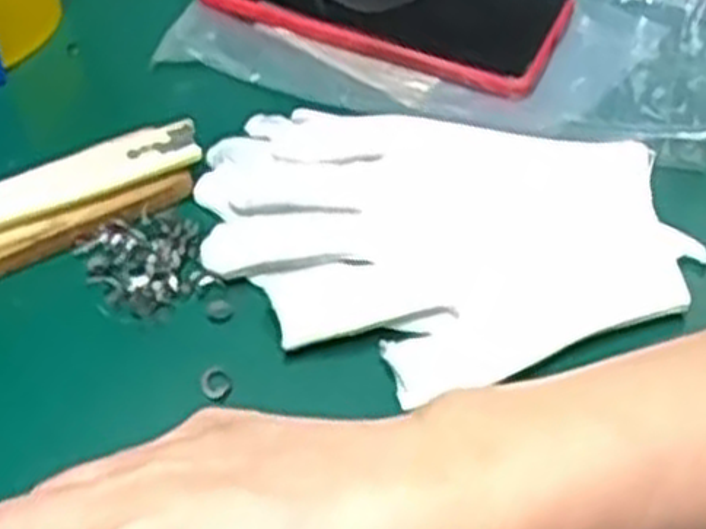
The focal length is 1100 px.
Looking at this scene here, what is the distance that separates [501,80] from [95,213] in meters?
0.180

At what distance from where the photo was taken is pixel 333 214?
41.9 cm

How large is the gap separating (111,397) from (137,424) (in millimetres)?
14

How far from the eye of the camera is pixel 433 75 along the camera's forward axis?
0.481 metres

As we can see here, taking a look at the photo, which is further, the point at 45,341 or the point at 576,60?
the point at 576,60

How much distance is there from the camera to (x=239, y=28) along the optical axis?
50.7cm

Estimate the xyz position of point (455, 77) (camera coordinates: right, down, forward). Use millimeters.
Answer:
(45, -82, 478)

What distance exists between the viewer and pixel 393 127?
432 mm

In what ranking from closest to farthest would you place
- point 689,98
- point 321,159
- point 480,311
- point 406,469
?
point 406,469 → point 480,311 → point 321,159 → point 689,98

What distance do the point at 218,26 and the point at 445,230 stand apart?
0.167 m

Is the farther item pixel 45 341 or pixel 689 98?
pixel 689 98

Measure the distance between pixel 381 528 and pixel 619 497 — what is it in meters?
0.064

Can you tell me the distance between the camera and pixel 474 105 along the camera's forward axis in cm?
46.9

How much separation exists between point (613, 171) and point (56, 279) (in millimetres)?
214

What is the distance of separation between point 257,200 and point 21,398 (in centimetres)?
11.2

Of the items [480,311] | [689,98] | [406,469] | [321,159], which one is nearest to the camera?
[406,469]

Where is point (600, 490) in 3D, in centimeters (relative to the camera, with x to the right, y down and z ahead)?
(6.4, 5.9, 28.4)

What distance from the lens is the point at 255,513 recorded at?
27.0cm

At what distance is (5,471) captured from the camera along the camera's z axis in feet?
1.186

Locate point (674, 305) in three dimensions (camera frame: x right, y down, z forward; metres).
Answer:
(0.115, 0.015, 0.387)

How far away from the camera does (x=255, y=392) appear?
0.376m

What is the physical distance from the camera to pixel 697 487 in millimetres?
293

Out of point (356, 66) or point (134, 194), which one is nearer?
point (134, 194)
